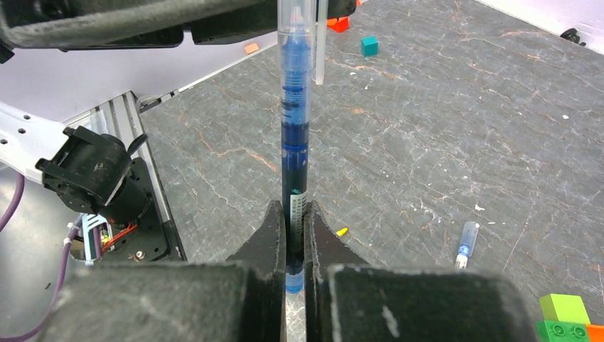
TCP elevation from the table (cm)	23.8
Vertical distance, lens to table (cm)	36.8
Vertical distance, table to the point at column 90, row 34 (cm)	33.1
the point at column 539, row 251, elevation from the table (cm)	0.0
